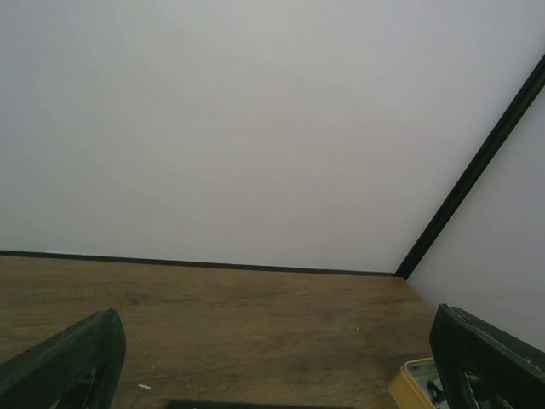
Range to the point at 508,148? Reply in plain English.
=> From the viewpoint of this photo, the point at 508,148 is 812 millimeters away.
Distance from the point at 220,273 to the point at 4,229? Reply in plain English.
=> The distance separating the point at 4,229 and the point at 220,273 is roughly 360 millimeters.
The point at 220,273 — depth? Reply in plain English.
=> Along the camera's viewing axis, the point at 220,273 is 666 millimeters out.
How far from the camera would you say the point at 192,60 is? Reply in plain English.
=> In this image, the depth of the point at 192,60 is roughly 493 millimeters.
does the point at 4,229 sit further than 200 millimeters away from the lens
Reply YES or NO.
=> YES
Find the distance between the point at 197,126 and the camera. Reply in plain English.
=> By my estimate, the point at 197,126 is 546 millimeters from the camera.
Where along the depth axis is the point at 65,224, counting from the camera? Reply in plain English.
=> In this image, the depth of the point at 65,224 is roughly 543 millimeters.
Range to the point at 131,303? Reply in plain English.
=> The camera is separated from the point at 131,303 by 516 millimeters.
